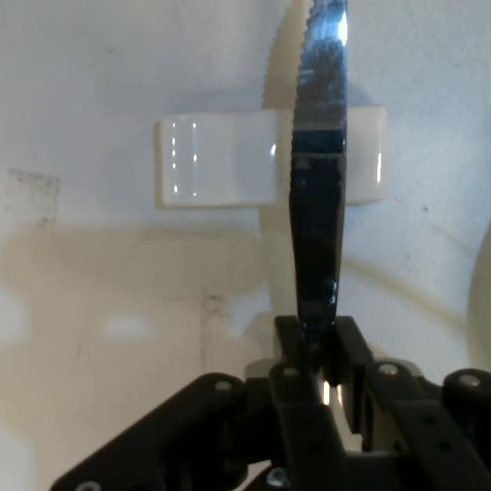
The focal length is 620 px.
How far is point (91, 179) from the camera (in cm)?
22.2
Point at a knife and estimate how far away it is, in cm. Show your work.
Pixel: (319, 203)
Edges: (290, 181), (345, 183)
Apparent size = sqrt((345 - 290)^2 + (183 - 181)^2) = 55 px
Real size ≈ 1.4 cm
Depth = focal length * real size / apparent size = 620 * 1.4 / 55 = 15.8 cm
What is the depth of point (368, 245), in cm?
21.5
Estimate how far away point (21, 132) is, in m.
0.223
